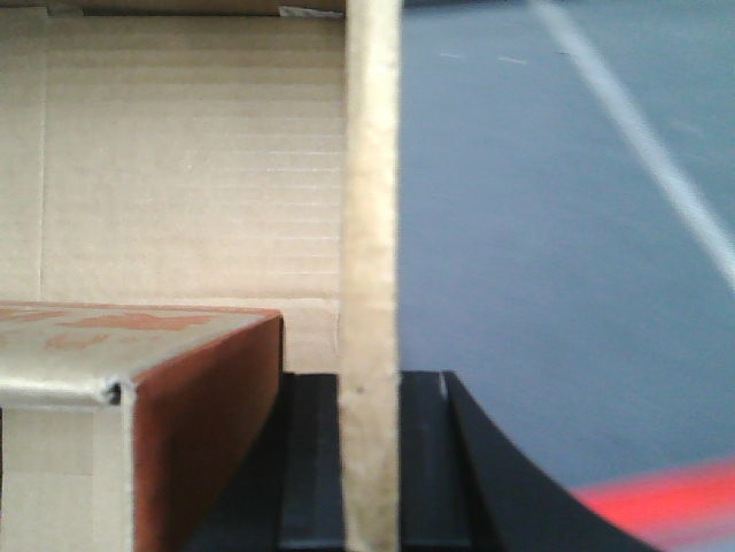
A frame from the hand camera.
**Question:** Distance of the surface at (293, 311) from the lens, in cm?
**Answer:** Approx. 27.1cm.

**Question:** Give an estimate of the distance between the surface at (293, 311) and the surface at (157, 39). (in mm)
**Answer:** Approx. 145mm.

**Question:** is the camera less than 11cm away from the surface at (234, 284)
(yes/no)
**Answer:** No.

